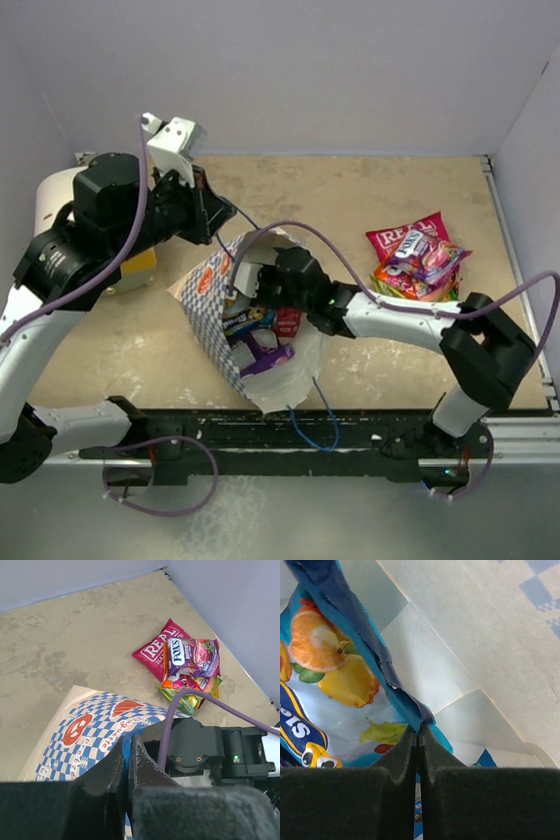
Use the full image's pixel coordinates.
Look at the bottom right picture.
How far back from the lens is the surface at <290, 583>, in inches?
9.2 in
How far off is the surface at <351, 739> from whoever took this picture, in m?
0.155 m
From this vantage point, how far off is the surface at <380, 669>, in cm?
13.0 cm
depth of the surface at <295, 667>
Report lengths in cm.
14.7 cm
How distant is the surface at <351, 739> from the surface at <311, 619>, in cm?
8.0 cm
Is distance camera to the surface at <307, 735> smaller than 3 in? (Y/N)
N
